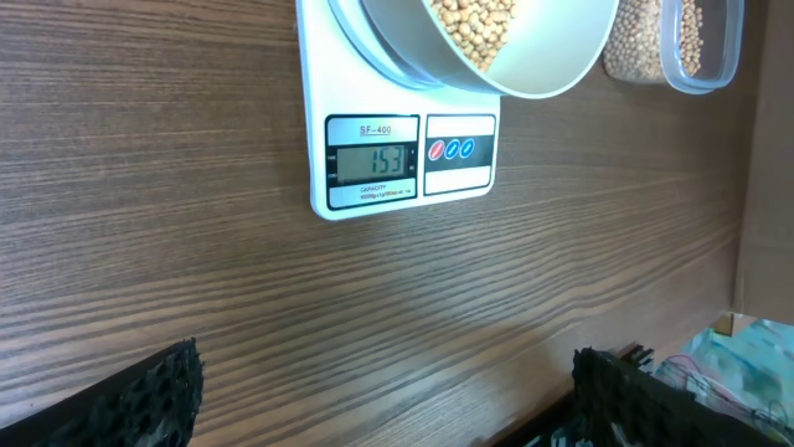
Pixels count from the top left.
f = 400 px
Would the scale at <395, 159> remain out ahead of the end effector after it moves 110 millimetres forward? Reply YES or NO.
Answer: YES
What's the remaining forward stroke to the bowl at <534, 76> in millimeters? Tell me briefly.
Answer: 168 millimetres or so.
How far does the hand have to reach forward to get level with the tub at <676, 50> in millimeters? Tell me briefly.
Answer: Close to 307 millimetres.
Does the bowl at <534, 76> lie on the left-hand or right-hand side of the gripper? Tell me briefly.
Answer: Right, judging by the image.
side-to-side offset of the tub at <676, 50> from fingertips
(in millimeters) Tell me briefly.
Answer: 242 millimetres to the right or so.
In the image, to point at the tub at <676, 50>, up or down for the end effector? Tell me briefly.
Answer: Up, as the camera sees it.
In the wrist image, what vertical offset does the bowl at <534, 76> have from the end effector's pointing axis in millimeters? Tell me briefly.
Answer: 48 millimetres up in the tool frame.
